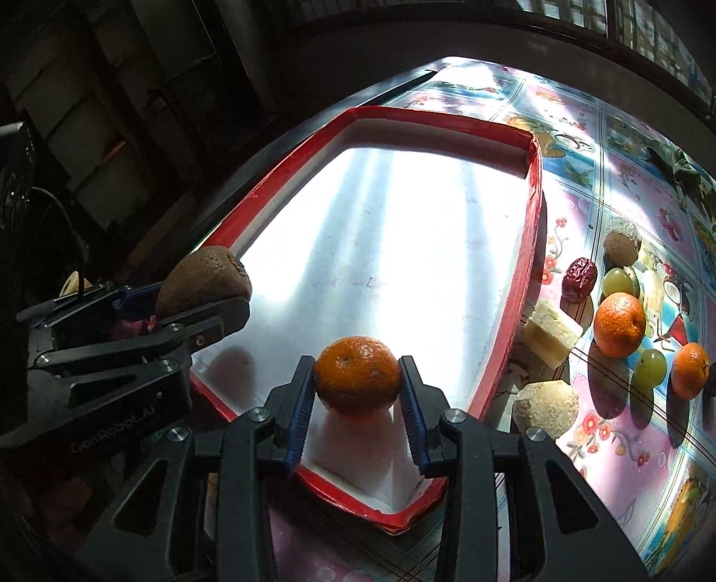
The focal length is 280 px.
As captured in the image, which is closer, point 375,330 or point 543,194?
point 375,330

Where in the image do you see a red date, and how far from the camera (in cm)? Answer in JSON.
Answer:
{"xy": [579, 279], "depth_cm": 11.8}

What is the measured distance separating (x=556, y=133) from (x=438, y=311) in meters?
0.291

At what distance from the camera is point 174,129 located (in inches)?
42.65

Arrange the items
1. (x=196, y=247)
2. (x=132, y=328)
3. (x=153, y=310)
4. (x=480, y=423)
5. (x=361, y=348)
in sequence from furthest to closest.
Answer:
1. (x=196, y=247)
2. (x=132, y=328)
3. (x=153, y=310)
4. (x=361, y=348)
5. (x=480, y=423)

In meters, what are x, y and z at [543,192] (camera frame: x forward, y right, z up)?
(0.177, 0.157, 0.085)

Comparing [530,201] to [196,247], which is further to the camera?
[196,247]

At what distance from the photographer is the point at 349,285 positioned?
168mm

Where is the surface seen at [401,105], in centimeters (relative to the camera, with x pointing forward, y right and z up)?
(30.7, 6.3, 25.7)

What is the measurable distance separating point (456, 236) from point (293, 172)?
157 mm

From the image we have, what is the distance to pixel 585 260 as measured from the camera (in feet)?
0.397

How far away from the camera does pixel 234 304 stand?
13.0 cm

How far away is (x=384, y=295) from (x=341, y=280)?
0.030m

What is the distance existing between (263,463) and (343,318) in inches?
3.97

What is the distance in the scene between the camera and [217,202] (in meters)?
0.256

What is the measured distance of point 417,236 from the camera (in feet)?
0.578

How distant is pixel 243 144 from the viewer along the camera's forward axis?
43.38 inches

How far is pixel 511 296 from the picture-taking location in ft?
0.405
